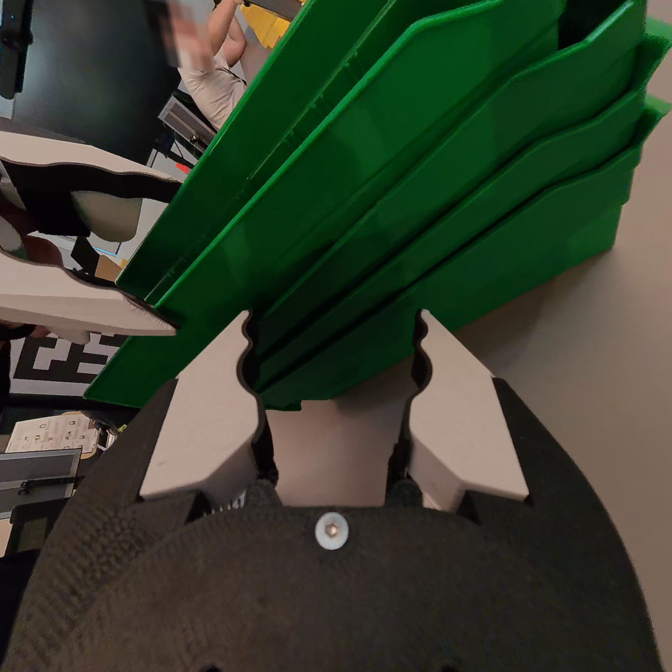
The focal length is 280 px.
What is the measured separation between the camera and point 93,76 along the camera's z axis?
240.9 centimetres

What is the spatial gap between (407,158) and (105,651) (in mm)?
129

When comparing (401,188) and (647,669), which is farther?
(401,188)

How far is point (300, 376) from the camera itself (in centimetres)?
21.6

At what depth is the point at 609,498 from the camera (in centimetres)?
15.1

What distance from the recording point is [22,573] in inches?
10.97

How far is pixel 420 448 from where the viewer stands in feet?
0.226

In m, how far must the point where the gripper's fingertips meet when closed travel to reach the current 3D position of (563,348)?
0.150

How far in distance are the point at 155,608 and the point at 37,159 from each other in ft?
0.682

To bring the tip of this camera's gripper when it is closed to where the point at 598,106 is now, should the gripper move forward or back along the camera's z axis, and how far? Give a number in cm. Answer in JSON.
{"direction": "back", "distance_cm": 6.0}

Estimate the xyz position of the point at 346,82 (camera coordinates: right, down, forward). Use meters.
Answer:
(0.005, -0.128, 0.142)

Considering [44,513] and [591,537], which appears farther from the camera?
[44,513]

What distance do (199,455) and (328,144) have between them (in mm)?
93

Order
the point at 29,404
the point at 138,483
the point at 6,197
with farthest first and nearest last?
1. the point at 29,404
2. the point at 6,197
3. the point at 138,483

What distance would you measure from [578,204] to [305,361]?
0.545 feet

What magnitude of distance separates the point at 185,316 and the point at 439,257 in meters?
0.127

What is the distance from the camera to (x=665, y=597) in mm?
131

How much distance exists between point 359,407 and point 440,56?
0.256 meters

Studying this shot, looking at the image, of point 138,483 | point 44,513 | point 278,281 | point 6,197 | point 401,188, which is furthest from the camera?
point 44,513

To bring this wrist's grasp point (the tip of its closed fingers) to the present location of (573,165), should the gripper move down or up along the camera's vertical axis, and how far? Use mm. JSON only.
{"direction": "up", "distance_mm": 50}

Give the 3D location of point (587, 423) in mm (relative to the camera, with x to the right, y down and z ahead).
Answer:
(146, 51, 164)

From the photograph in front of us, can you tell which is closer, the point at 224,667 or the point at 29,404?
the point at 224,667

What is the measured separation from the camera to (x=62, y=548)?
0.050 metres

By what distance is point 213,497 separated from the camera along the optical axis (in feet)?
0.205

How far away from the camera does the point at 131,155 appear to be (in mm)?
2869

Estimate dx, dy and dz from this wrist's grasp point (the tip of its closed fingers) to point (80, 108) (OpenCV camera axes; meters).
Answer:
(-2.286, -2.017, 2.368)

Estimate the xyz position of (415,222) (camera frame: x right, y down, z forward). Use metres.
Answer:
(0.033, -0.047, 0.116)
